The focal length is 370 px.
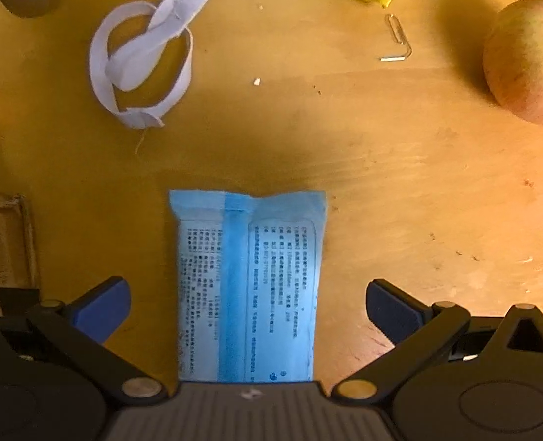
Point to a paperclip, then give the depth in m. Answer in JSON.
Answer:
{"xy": [399, 38], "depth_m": 0.194}

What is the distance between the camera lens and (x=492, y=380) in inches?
2.16

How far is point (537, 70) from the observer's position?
13.8 centimetres

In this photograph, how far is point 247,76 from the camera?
7.53 inches

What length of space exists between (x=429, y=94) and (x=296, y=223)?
0.112m

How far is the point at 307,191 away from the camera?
18.2 centimetres

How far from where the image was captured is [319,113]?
7.55 inches

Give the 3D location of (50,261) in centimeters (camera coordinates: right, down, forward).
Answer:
(-12.9, 2.6, 18.7)

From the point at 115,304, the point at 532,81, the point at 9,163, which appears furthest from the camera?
the point at 9,163

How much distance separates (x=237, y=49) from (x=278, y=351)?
163 mm

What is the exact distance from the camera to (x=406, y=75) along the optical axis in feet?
0.636

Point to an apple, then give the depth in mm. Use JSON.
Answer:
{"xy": [542, 67], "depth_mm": 136}

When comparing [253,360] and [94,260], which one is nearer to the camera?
[253,360]

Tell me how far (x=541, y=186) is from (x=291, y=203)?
172 millimetres

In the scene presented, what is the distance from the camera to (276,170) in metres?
0.191

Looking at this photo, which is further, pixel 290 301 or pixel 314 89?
pixel 314 89

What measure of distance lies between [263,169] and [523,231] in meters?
0.169

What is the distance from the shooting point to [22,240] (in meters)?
0.178

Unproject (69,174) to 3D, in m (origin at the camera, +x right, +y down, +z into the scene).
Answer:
(-0.116, -0.025, 0.188)
